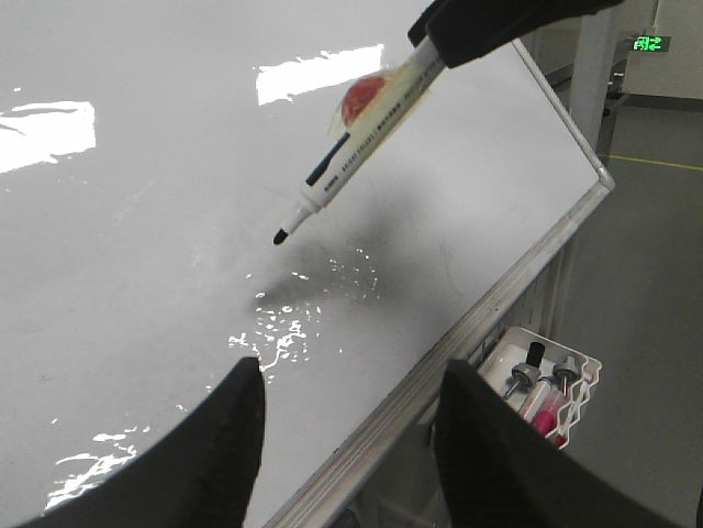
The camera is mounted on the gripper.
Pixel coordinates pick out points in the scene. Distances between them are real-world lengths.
distance from pixel (113,299) to pixel (444,339) is roughly 0.200 meters
The distance from pixel (241,504) to pixel (254,127) is 0.247 meters.
Between pixel (152,229) and pixel (270,97), the distance is 0.126 meters.
The distance from the camera to pixel (152,229) comes out to 0.245 meters.
Relative to the camera, pixel (113,299) sits at a depth of 0.222 meters.
Pixel (213,84) is at a depth of 0.307 meters.
